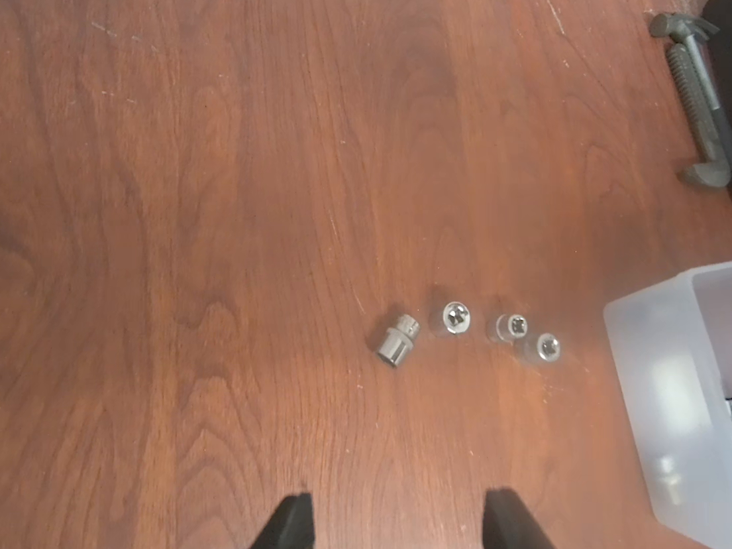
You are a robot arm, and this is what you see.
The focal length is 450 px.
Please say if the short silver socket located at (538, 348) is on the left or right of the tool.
Should be right.

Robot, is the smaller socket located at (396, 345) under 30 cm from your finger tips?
yes

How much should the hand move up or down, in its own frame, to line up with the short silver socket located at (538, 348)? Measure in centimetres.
Shift 7.4 cm down.

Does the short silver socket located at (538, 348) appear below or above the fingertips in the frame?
In the frame, the short silver socket located at (538, 348) is above the fingertips.

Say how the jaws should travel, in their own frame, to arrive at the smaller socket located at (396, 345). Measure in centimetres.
Go 0.3 cm left, 5.9 cm down and 12.6 cm forward.

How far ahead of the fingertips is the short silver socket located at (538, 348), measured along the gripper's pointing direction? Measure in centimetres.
The short silver socket located at (538, 348): 14.3 cm.

